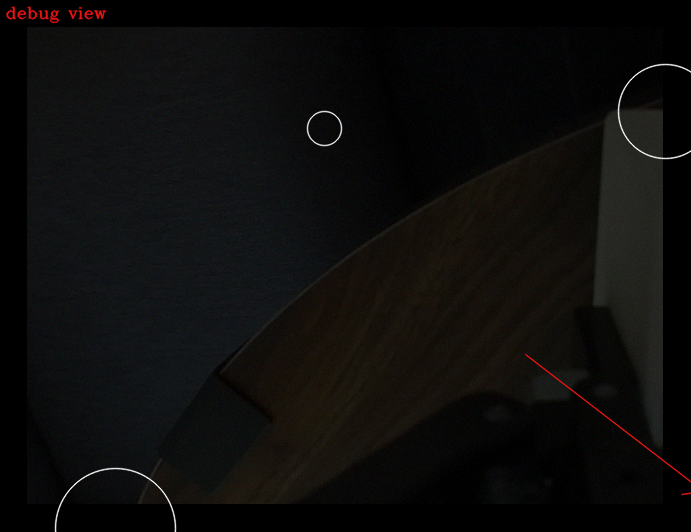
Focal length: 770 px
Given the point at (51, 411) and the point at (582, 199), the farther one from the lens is the point at (51, 411).
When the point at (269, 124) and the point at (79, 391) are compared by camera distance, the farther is the point at (79, 391).
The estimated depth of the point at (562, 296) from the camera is 0.23 m.
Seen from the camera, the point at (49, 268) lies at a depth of 1.23 m.
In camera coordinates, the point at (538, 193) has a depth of 0.22 m.
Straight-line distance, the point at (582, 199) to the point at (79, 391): 1.22 m.
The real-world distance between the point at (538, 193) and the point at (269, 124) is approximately 0.84 m.
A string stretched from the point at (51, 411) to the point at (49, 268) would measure 0.27 m.
